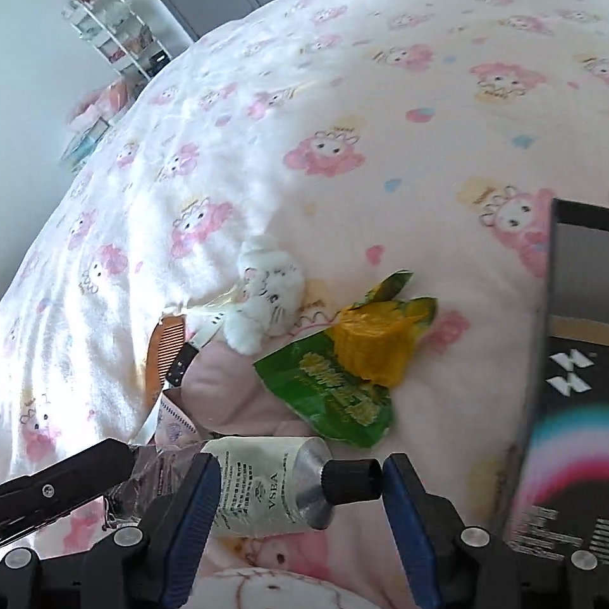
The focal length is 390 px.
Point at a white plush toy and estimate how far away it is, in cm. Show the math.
Position in the image: (270, 297)
Opposite edges: (252, 354), (278, 247)
Span in the image = sqrt((278 - 252)^2 + (354 - 247)^2) = 110 px
Real span: about 9.4 cm
Distance from the camera = focal length * real span / span in the image = 390 * 9.4 / 110 = 33.3 cm
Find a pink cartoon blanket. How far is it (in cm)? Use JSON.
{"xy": [383, 120], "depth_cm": 35.2}
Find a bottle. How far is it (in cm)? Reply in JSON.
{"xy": [281, 482], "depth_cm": 12.0}
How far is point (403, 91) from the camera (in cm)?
36.0
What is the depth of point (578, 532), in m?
0.145
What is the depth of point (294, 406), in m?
0.275
